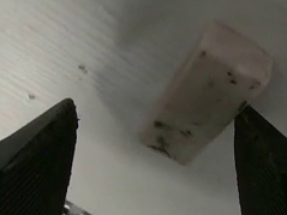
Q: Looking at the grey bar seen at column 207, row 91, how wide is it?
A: About 2.1 cm.
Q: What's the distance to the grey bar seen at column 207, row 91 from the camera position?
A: About 13.6 cm.
